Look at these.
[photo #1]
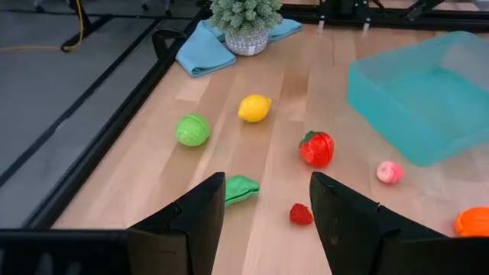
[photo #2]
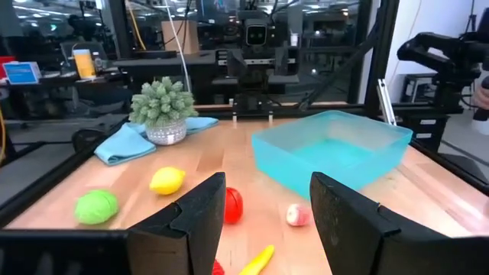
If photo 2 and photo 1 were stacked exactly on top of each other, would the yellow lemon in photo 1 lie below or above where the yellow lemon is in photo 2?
Above
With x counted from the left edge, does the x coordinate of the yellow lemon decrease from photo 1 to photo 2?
Yes
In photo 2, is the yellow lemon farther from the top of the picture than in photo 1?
Yes
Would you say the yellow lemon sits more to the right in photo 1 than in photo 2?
Yes
